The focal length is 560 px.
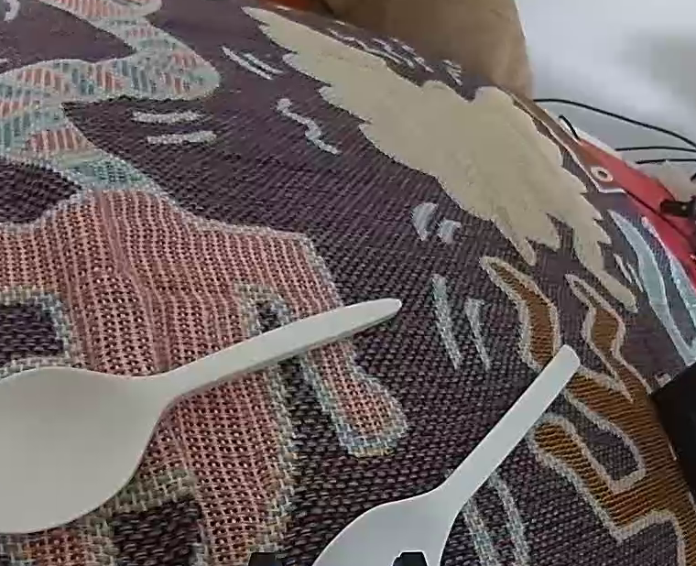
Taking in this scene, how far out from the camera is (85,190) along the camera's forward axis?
0.173m

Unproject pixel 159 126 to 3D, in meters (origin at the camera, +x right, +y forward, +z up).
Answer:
(-0.074, 0.216, 0.067)

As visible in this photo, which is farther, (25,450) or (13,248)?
(13,248)

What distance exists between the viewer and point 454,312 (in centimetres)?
21.7

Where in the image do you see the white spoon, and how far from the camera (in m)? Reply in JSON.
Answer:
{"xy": [110, 410], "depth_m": 0.118}

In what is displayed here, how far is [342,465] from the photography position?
14.5 cm

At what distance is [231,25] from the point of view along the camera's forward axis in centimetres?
32.9

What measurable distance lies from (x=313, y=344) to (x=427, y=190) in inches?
5.49

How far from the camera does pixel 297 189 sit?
22.5 cm

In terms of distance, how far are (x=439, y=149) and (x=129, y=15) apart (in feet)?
0.643

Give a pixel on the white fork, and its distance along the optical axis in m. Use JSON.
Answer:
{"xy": [426, 511], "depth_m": 0.145}

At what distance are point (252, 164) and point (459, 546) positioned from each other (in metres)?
0.162

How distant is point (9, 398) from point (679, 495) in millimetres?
263

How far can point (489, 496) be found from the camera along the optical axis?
16.1 cm

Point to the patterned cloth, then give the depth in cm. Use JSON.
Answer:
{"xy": [165, 264], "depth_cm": 16.6}

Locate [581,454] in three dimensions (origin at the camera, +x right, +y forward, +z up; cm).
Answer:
(9.1, 19.8, -6.2)

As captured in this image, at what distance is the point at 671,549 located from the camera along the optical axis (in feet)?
0.622

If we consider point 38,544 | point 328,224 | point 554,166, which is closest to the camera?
point 38,544

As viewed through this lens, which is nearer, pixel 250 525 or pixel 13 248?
pixel 250 525

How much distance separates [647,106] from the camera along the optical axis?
0.936m
